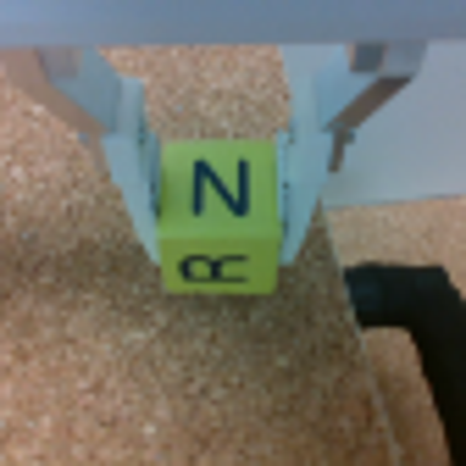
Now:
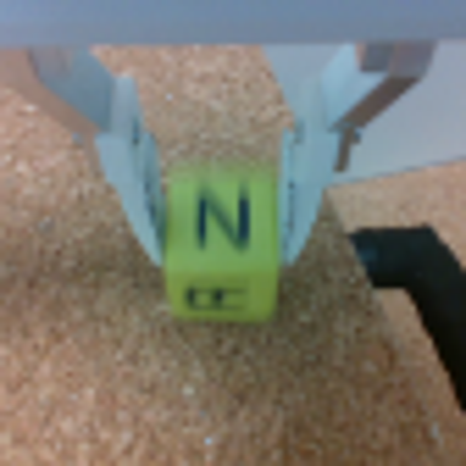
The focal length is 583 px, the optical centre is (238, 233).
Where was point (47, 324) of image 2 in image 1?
[15, 339]
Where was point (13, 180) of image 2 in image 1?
[7, 184]
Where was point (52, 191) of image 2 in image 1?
[44, 199]
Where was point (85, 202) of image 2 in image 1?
[75, 214]
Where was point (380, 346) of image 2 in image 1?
[359, 402]
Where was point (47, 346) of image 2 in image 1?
[11, 363]
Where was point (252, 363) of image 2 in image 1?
[220, 405]
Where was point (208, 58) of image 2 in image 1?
[223, 73]
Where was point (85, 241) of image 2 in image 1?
[69, 255]
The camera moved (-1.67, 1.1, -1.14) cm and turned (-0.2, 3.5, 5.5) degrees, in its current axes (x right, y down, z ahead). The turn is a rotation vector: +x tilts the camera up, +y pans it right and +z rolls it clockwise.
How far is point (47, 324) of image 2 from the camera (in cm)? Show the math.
Match in image 1: (15, 339)
Lens distortion: small
With the camera's turn undone = (15, 339) rotated by (0.2, -3.5, -5.5) degrees = (-15, 363)
Disparity in x = -15 - 47 = -62 px
Pixels from centre = -15 - 238 = -253 px
Depth = (focal length * move right - pixels from centre * move ahead) / disparity = (583 * (-1.67) - (-253) * (-1.14)) / (-62) = (-973.61 - 288.42) / (-62) = -1262.03 / (-62) = 20.4 cm
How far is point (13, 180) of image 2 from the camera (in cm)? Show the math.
Match in image 1: (7, 184)
Lens distortion: small
With the camera's turn undone = (7, 184) rotated by (0.2, -3.5, -5.5) degrees = (-39, 205)
Disparity in x = -39 - 13 = -52 px
Pixels from centre = -39 - 238 = -277 px
Depth = (focal length * move right - pixels from centre * move ahead) / disparity = (583 * (-1.67) - (-277) * (-1.14)) / (-52) = (-973.61 - 315.78) / (-52) = -1289.39 / (-52) = 24.8 cm
